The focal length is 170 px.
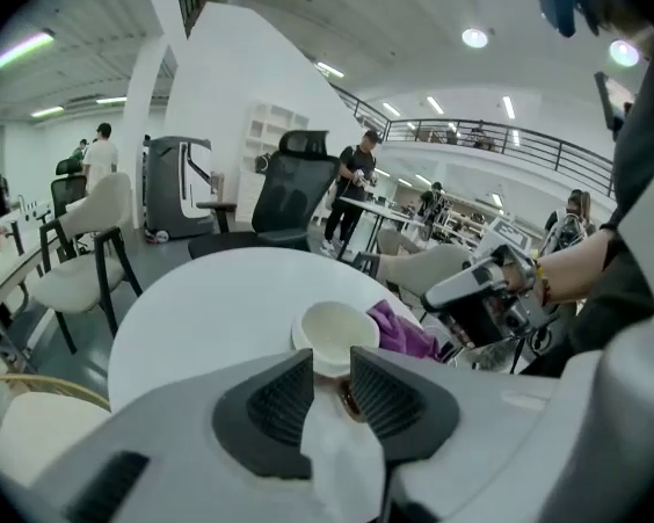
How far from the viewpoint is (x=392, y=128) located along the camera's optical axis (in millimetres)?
4624

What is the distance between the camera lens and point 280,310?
26.0cm

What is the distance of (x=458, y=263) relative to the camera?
588mm

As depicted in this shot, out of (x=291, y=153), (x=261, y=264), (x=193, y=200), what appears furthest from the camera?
(x=193, y=200)

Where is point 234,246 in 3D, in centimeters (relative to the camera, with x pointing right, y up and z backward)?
(-50.2, 8.3, -89.0)

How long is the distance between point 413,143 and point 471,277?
5.54 metres

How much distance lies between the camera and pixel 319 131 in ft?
2.89

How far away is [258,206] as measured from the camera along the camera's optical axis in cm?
109.3

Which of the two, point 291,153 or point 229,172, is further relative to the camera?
point 229,172

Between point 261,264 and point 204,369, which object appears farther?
point 261,264

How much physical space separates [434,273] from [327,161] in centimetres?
76.8

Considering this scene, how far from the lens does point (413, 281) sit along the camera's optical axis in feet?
2.25

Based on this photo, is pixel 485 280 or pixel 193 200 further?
pixel 193 200

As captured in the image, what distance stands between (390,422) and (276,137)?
3.51 m

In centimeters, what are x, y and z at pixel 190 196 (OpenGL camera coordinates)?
(-148.5, 71.3, -157.3)

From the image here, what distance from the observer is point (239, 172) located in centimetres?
256.5

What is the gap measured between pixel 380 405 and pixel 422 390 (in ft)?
0.11

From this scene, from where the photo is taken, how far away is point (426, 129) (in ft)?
12.68

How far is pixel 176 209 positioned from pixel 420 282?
7.406ft

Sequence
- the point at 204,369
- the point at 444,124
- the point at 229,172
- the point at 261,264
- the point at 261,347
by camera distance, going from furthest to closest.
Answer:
the point at 444,124, the point at 229,172, the point at 261,264, the point at 261,347, the point at 204,369

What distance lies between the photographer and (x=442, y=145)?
3470mm

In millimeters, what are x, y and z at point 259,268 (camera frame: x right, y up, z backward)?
(-134, -14, -333)

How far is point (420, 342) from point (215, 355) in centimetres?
29.9
